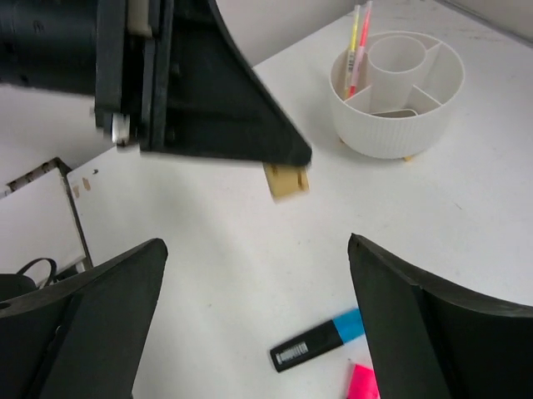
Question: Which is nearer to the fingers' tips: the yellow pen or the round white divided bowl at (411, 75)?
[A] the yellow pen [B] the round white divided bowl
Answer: [B]

